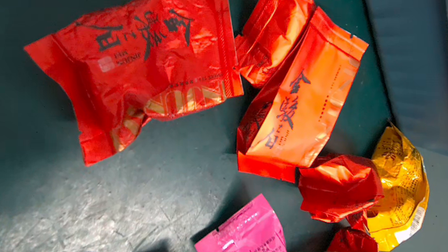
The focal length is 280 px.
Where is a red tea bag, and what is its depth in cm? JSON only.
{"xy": [143, 61], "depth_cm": 11.8}
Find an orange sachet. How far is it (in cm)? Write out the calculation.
Position in the image: (288, 121)
Endpoints: (253, 173), (350, 33)
Span in the image = sqrt((350 - 253)^2 + (173 - 33)^2) = 170 px
Physical span: about 10.0 cm
Depth = focal length * physical span / span in the image = 280 * 10.0 / 170 = 16.5 cm
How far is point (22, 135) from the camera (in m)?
0.123
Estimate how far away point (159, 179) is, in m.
0.158
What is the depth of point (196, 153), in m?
0.167
